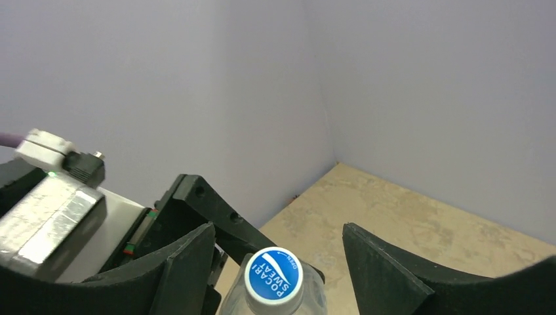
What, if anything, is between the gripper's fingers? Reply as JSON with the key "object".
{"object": "a clear bottle with a blue and white cap"}

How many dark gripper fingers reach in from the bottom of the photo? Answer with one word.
Two

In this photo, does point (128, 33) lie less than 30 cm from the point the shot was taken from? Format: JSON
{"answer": false}

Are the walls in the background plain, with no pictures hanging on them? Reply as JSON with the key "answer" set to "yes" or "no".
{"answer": "yes"}

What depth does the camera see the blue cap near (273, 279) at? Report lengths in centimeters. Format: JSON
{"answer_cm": 13.5}

